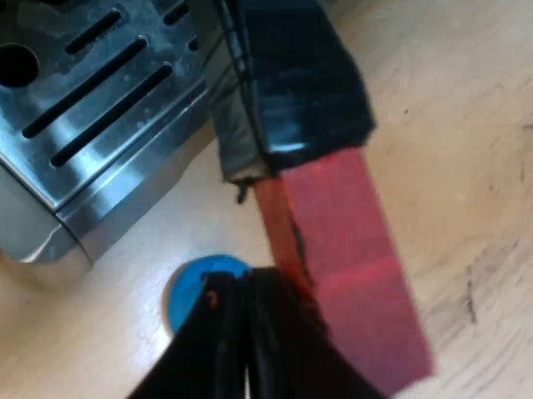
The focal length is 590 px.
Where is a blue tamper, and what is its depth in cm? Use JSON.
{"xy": [187, 288], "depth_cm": 27.9}
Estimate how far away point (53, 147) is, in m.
0.232
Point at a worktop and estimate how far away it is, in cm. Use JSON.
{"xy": [455, 72], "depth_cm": 37.0}
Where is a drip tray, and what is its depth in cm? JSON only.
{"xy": [85, 90], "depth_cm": 24.1}
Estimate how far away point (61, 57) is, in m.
0.240
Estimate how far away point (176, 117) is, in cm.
25.2
